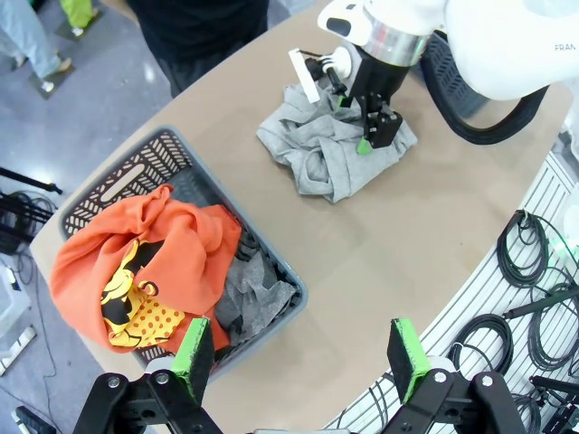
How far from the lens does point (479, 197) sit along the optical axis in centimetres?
52.2

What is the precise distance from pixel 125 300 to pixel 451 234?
49.2cm

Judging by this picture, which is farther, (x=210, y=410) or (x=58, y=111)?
(x=58, y=111)

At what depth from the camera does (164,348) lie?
0.400 meters

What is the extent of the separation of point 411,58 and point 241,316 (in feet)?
1.315

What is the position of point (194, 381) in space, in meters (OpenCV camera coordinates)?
(-0.032, 0.055, 0.098)

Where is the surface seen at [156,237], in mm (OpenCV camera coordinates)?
(-145, 22, 342)

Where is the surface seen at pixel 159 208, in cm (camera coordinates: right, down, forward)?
(-14.1, -1.0, 34.1)

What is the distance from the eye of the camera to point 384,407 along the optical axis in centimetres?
57.8

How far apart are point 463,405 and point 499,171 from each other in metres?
0.590

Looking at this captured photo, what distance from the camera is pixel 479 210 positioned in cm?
51.7

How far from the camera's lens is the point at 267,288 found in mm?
402

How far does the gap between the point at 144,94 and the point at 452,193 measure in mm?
1557

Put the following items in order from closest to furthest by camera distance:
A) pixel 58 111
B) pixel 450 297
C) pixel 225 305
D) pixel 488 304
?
pixel 225 305
pixel 450 297
pixel 488 304
pixel 58 111

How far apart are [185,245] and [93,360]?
1.440m

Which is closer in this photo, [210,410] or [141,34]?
[210,410]

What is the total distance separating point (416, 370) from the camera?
91mm

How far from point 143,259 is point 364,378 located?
37.1 cm

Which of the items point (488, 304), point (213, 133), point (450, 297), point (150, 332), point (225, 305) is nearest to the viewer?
point (150, 332)

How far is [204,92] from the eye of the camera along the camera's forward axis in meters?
0.565

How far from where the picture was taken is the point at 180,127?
551 millimetres

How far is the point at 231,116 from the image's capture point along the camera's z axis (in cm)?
55.3

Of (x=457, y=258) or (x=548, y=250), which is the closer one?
(x=457, y=258)
